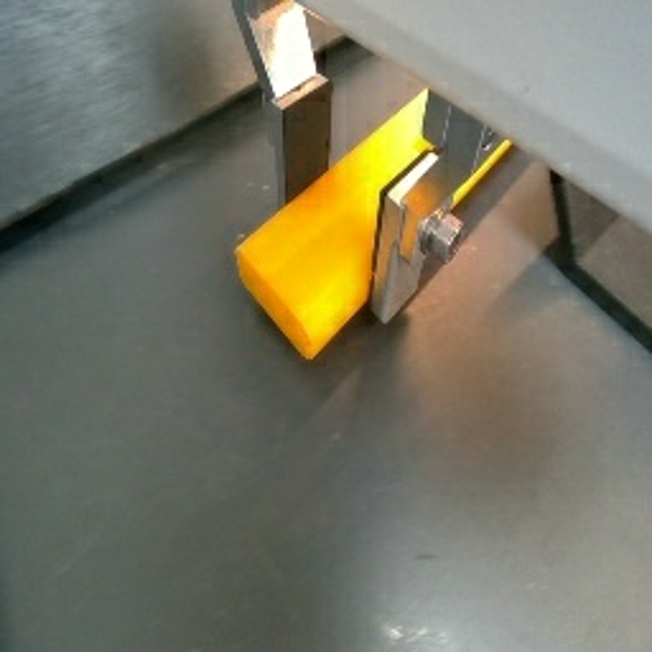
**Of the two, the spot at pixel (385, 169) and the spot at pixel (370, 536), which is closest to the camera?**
Looks like the spot at pixel (370, 536).

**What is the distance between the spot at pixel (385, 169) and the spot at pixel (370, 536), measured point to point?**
I get 9.6 cm.

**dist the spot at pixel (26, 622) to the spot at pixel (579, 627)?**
Estimated: 14.6 cm.

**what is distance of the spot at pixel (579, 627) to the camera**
I'd say 10.4 cm.

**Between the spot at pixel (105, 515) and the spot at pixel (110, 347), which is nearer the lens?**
The spot at pixel (105, 515).

